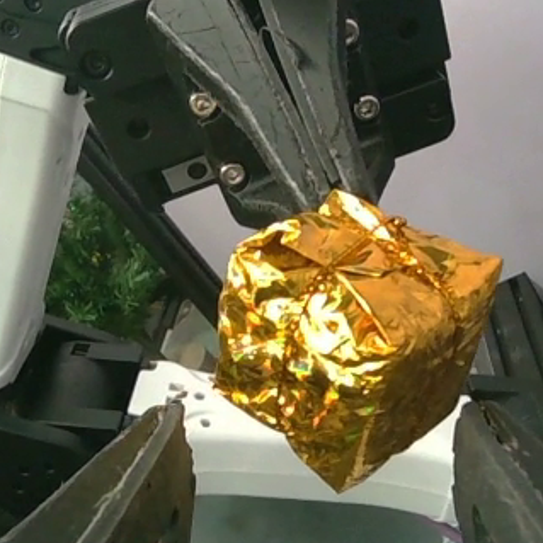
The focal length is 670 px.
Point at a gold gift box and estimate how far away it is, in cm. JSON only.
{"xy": [354, 314], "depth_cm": 8.6}
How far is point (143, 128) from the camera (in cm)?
18.7
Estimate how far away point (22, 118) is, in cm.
27.5
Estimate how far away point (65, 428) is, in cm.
33.0
